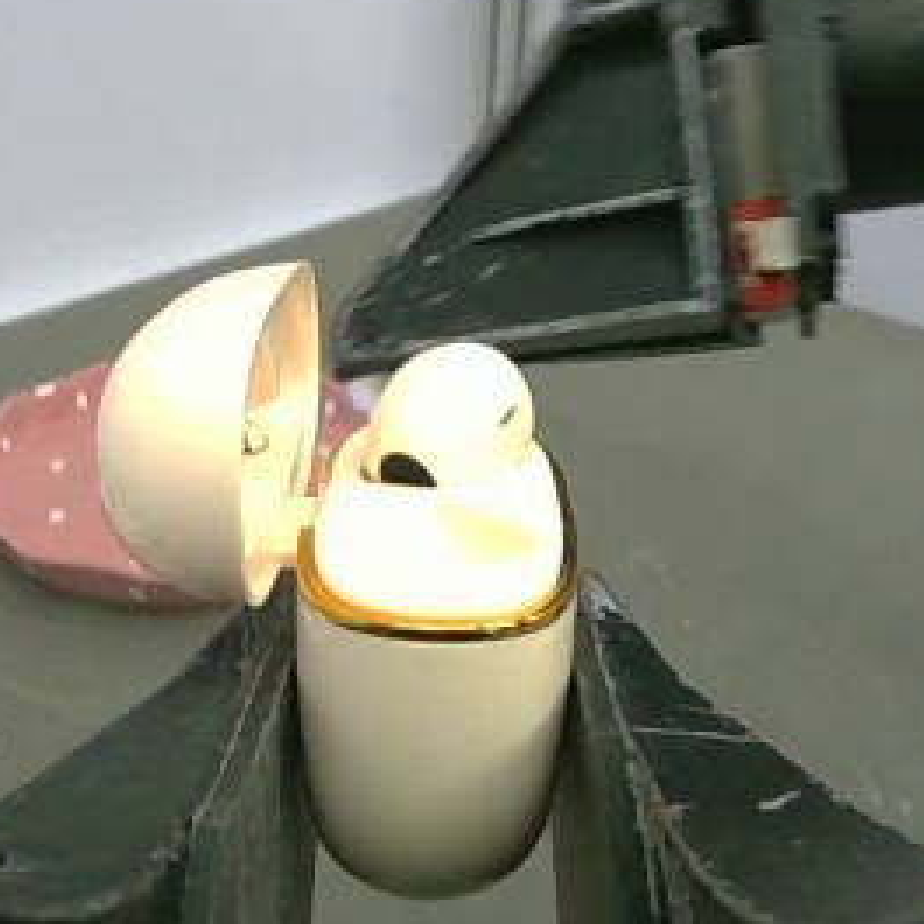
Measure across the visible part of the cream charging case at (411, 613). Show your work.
True size ≈ 5.2 cm
Edge pixels: (195, 289), (545, 813)
Size in the image = √((545 - 195)² + (813 - 289)²) = 630 px
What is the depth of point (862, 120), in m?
0.249
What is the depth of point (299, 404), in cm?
13.6
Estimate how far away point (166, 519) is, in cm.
10.0
